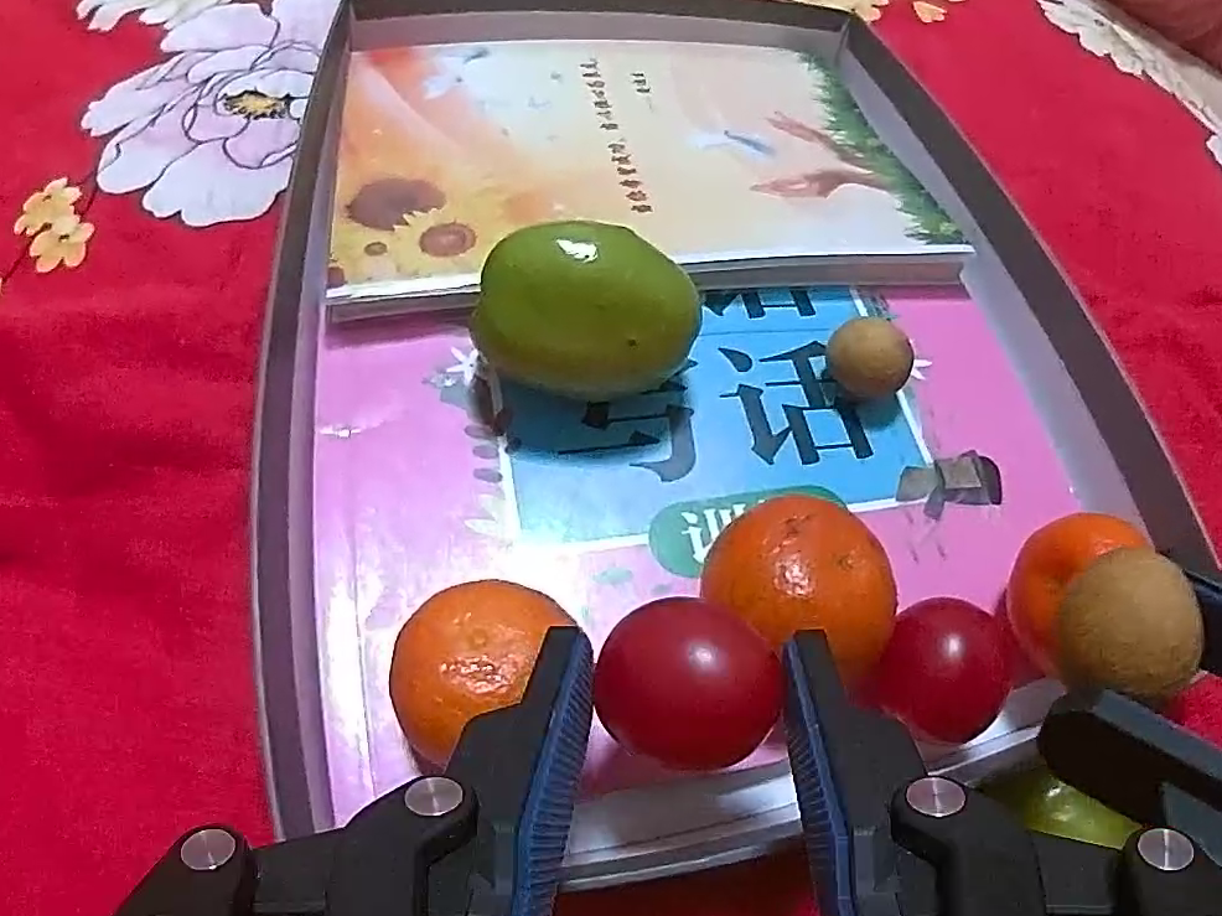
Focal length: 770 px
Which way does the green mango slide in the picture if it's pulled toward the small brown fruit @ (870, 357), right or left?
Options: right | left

right

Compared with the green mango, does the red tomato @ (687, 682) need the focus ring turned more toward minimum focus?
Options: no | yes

yes

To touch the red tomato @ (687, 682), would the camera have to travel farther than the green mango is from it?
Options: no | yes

no

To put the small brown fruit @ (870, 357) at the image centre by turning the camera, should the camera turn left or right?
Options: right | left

right

